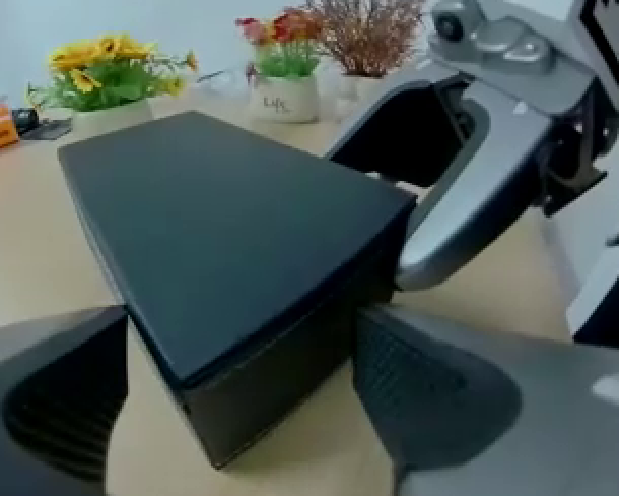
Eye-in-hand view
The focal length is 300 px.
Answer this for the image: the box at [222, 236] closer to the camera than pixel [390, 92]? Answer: Yes
